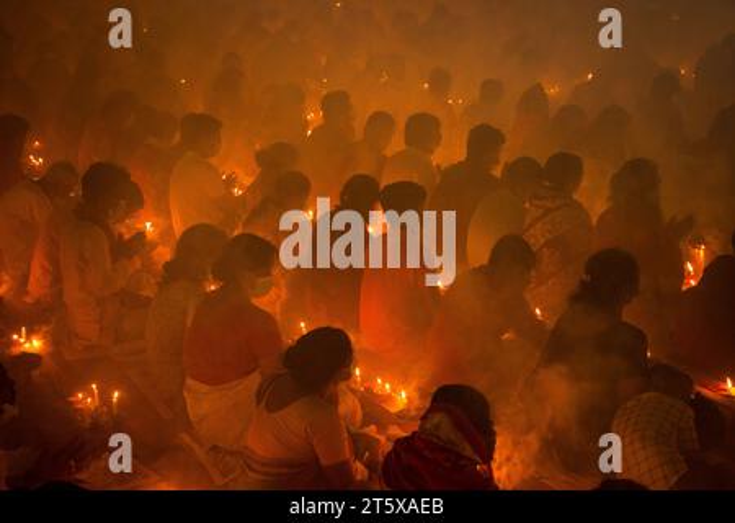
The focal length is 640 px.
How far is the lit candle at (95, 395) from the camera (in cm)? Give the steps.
Opposite edges: (93, 382), (98, 406)
True span ~ 18.0 cm
Span in pixels = sqrt((98 - 93)**2 + (406 - 382)**2) = 25 px
Depth = focal length * true span / span in pixels = 640 * 18.0 / 25 = 460.8 cm
